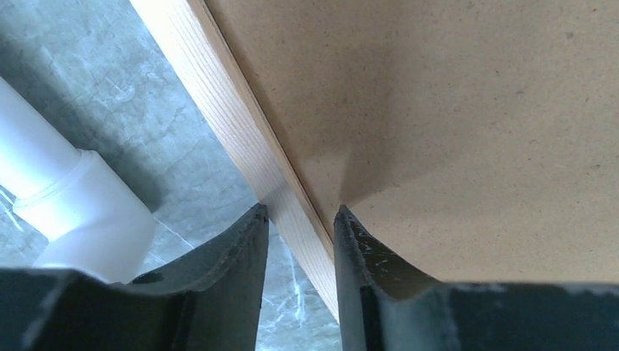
The spot at pixel (321, 239) and the moulding at (213, 88): distance (cm)? Number only. -> 7.8
Depth of the moulding at (213, 88) from the viewer (cm)? Number only. -> 11.6
does the camera sit more than 30 cm from the spot at pixel (118, 55) -> No.
depth from camera for the spot at pixel (80, 153)
Give it in cm. Number only. -> 14.3
